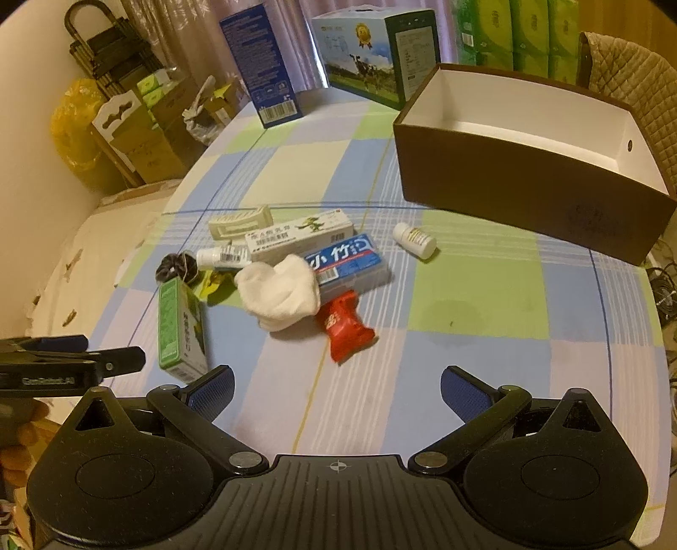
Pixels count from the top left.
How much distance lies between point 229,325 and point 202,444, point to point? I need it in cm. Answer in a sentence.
It's about 31.6 cm.
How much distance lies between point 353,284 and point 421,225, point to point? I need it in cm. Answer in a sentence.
It's about 12.3 cm.
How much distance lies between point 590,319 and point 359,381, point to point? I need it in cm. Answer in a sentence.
It's about 25.5 cm.
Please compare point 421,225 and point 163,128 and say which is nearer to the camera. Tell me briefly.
point 421,225
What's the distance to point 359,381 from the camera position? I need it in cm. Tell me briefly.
Roughly 28.9 cm from the viewpoint.
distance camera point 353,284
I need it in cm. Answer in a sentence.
Point 353,284 sits about 33.3 cm away.
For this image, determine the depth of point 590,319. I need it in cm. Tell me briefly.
Maybe 25.6 cm.
